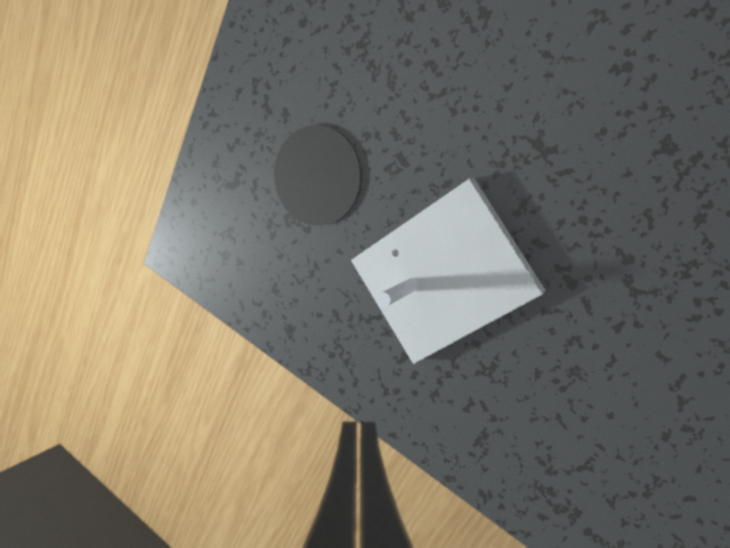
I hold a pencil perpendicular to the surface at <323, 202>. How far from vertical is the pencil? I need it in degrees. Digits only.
0
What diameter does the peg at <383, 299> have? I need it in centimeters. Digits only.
1.1
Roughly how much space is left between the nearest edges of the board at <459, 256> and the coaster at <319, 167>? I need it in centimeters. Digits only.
3.7
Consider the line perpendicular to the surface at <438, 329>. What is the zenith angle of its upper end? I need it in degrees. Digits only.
0
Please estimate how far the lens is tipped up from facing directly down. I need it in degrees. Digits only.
27
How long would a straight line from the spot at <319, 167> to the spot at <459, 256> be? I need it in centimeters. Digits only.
14.4
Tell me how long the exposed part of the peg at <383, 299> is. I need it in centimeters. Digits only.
5.9
